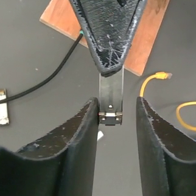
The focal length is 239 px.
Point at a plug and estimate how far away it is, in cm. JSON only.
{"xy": [110, 95], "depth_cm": 13.5}
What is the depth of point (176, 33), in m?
0.559
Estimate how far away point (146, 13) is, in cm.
52.4
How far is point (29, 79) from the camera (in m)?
0.402
